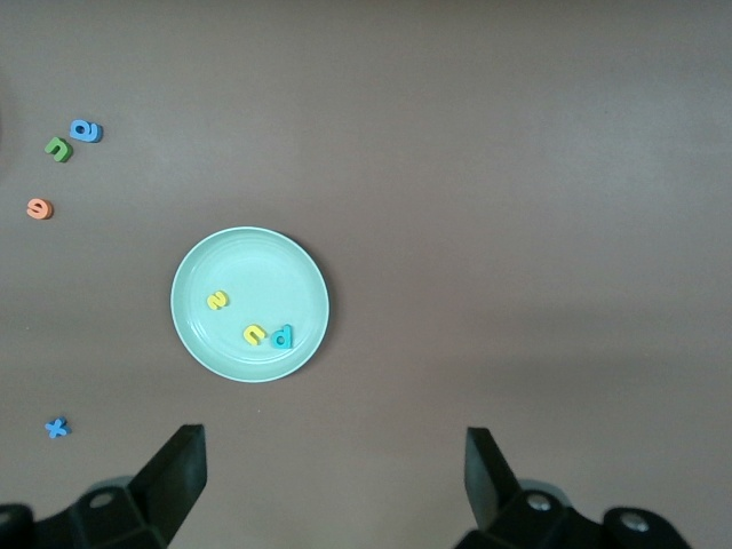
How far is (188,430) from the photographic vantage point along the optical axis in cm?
14.3

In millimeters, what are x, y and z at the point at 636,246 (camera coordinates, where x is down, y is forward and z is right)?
(-38, 558, 340)

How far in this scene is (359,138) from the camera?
21.42 inches

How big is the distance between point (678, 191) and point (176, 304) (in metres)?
0.64

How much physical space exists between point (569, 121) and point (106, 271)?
0.62 metres

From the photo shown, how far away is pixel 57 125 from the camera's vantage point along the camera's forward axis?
1.798ft

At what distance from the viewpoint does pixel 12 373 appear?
1.965 feet

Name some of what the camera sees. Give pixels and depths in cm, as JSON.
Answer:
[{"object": "green plate", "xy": [235, 257], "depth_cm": 56.3}]

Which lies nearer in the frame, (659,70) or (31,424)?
(659,70)

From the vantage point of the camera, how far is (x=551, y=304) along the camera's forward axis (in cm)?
57.1

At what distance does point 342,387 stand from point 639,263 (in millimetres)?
417

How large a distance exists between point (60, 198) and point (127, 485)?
57.9 centimetres

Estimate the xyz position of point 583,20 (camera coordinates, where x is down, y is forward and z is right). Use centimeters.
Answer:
(-30.4, 51.9, 25.5)

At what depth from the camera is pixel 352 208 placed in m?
0.56

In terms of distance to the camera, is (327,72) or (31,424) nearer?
(327,72)

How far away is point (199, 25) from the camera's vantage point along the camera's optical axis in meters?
0.53

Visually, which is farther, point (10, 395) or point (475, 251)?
point (10, 395)

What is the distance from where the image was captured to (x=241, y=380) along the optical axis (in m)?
0.57
